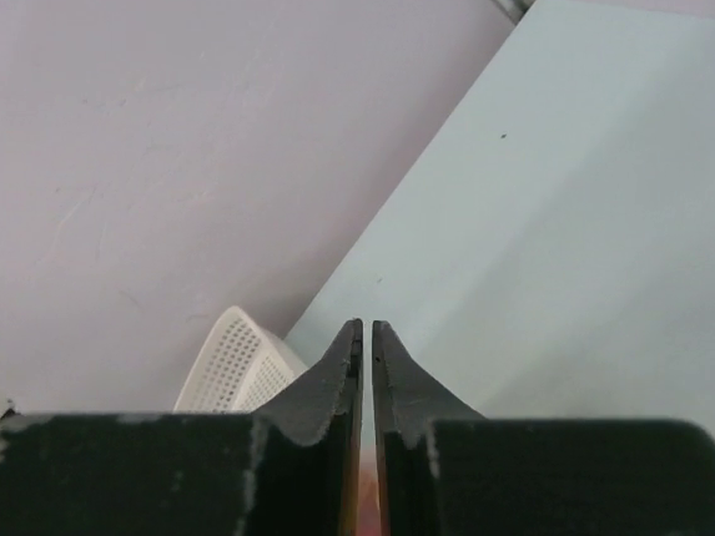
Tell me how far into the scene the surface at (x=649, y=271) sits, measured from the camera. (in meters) Roughly 0.340 meters from the viewpoint.
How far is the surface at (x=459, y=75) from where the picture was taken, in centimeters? Looks like 65.1 centimeters.
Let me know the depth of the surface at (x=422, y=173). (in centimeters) 63.7 centimeters.
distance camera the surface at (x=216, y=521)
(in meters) Roughly 0.031 meters from the viewpoint.
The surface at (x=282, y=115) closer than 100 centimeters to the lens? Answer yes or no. yes
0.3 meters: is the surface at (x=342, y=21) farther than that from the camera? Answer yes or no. yes
